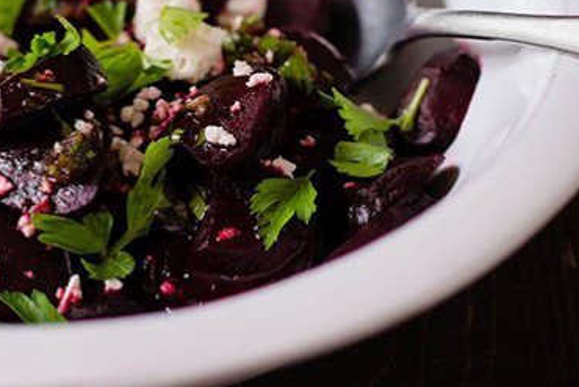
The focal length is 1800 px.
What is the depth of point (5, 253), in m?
0.468
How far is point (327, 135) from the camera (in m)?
0.502
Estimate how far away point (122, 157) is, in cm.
48.0
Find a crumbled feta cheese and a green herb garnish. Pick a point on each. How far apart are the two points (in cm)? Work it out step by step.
Crumbled feta cheese: at (183, 49), depth ≈ 50.0 cm
Green herb garnish: at (104, 221), depth ≈ 47.2 cm
Gap in the image plane ≈ 4.9 cm
Depth gap = 50.0 − 47.2 = 2.8 cm
Straight-line distance = √(gap in the image plane² + depth gap²) = √(4.9² + 2.8²) = 5.6 cm
